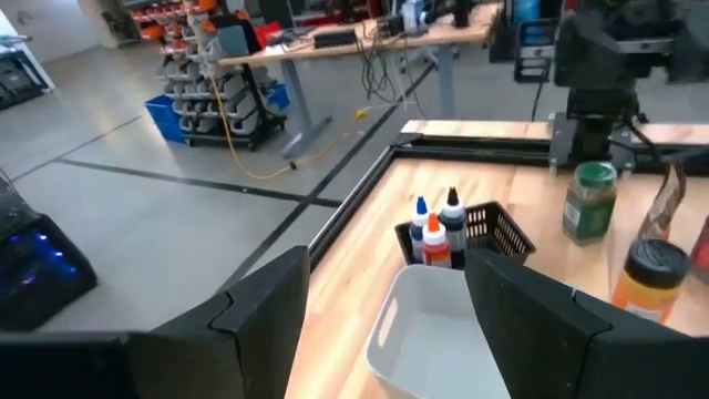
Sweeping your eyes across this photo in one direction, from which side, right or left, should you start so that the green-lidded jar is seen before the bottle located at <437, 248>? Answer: right
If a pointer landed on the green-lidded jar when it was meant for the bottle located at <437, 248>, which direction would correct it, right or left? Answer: left
